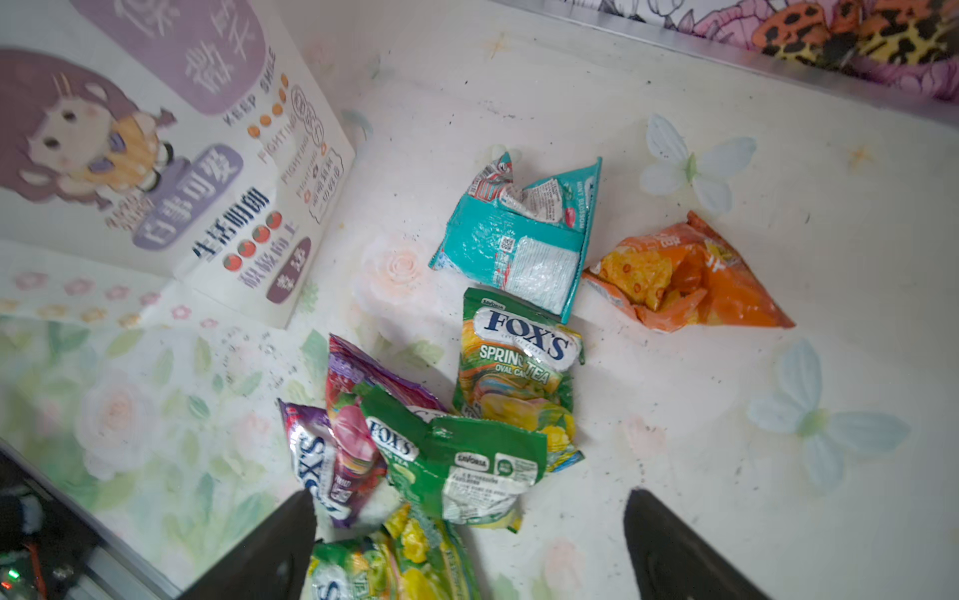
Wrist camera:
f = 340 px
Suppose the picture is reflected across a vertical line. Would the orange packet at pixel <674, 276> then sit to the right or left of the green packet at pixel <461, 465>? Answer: Left.
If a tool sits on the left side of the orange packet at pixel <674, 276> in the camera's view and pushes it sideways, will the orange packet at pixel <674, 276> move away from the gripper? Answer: Yes.
